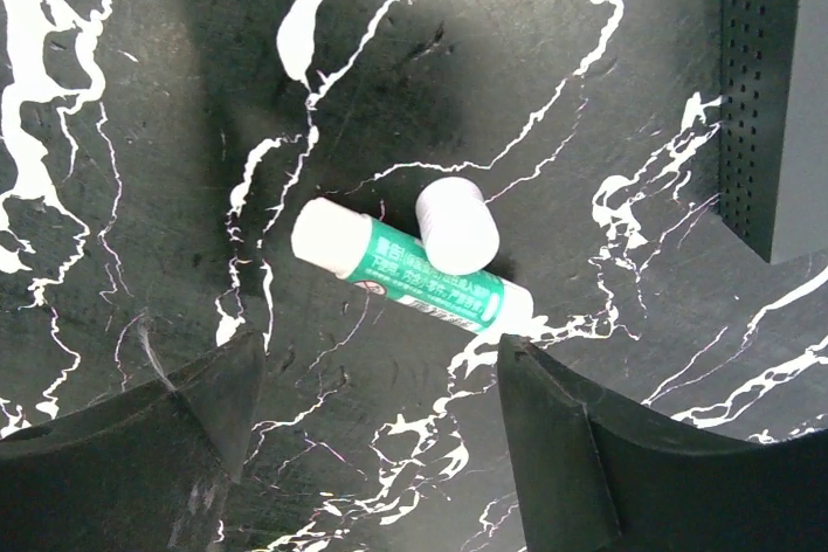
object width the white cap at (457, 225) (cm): 2
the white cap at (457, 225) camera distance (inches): 5
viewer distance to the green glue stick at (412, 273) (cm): 14
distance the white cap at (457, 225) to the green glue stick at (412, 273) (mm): 21
